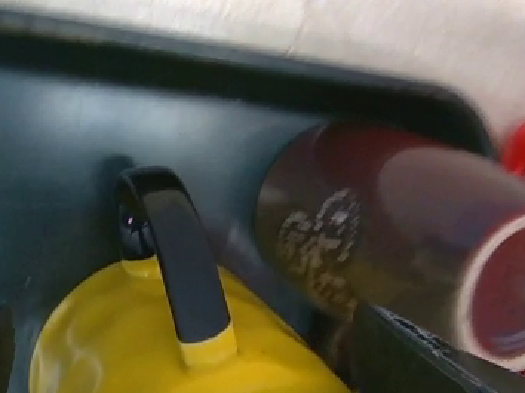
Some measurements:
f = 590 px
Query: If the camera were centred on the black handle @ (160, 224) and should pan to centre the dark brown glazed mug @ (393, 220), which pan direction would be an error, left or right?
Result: Left.
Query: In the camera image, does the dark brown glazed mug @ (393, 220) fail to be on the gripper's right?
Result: No.
